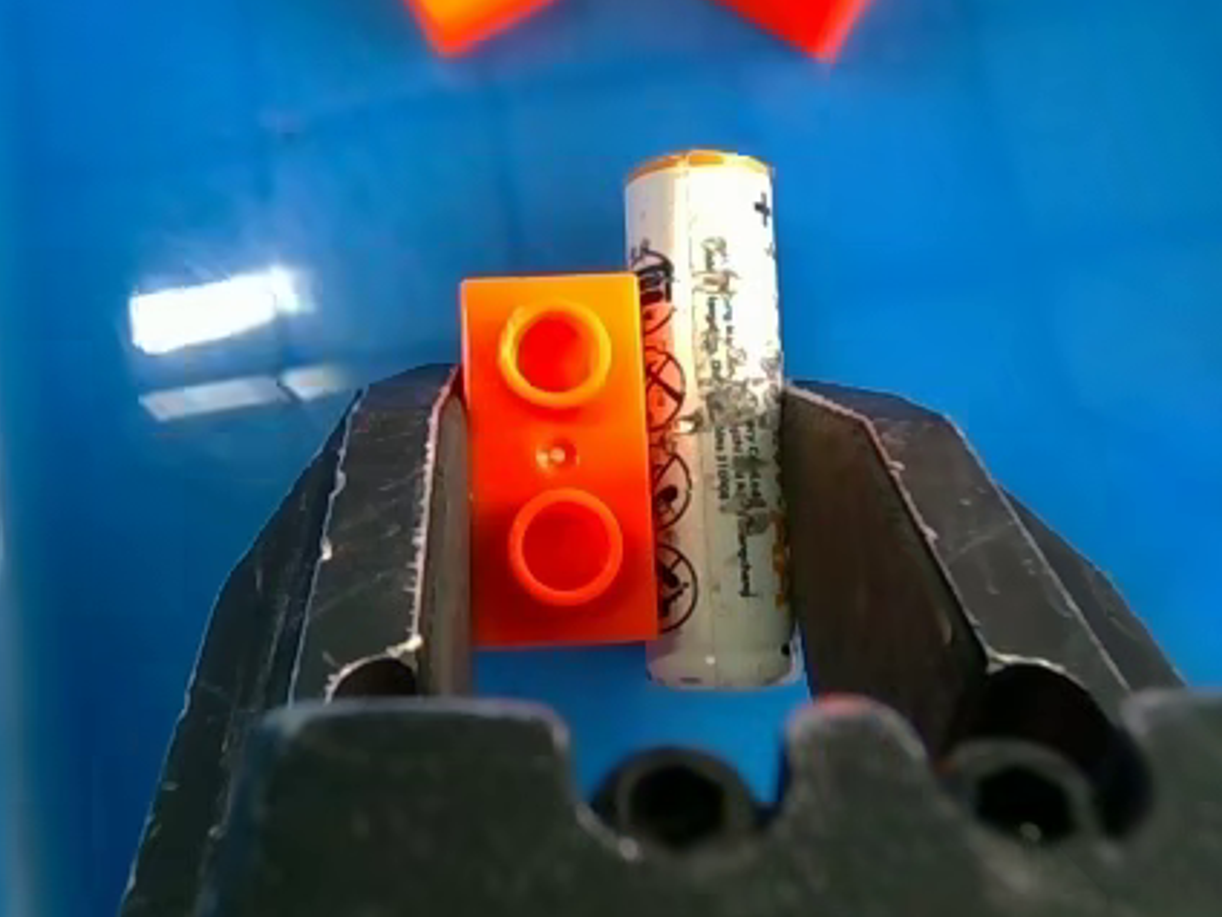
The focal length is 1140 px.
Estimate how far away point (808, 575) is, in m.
0.101
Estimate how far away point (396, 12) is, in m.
0.120
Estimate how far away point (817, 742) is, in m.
0.056
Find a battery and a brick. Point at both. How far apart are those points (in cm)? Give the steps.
Battery: at (707, 416), depth ≈ 10.7 cm
Brick: at (560, 457), depth ≈ 10.3 cm
Offset in the image plane ≈ 1.4 cm
Depth offset = 10.7 - 10.3 = 0.4 cm
Distance = √(offset in the image plane² + depth offset²) = √(1.4² + 0.4²) = 1.5 cm
